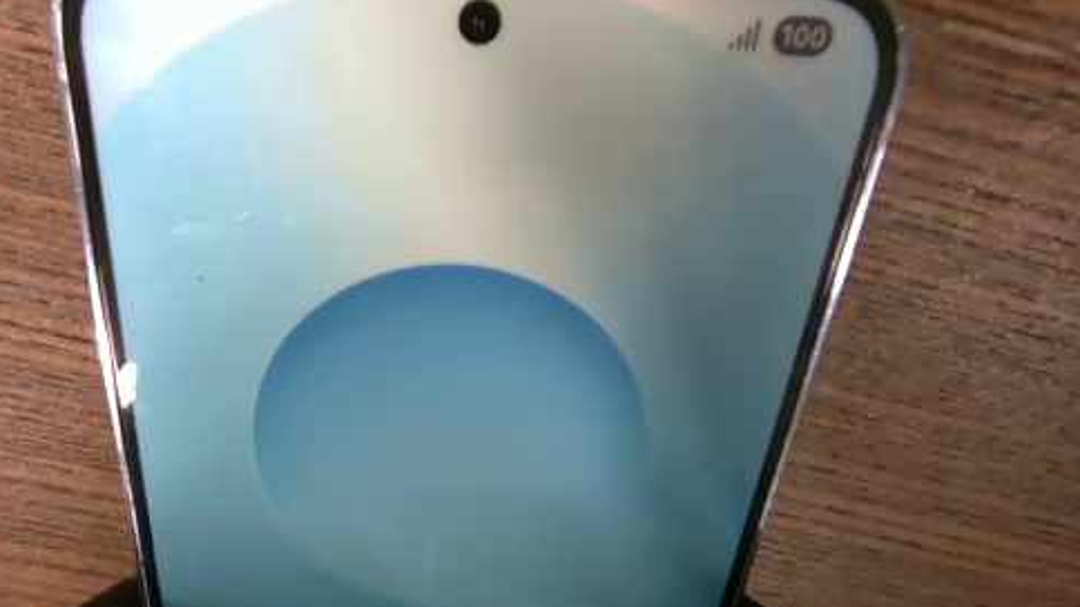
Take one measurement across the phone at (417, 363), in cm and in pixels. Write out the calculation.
Physical size: about 7.4 cm
Opposite edges: (103, 363), (811, 363)
Size in pixels = 811 - 103 = 708 px
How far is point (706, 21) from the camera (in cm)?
6.0
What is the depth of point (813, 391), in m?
0.085
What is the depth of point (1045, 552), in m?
0.095
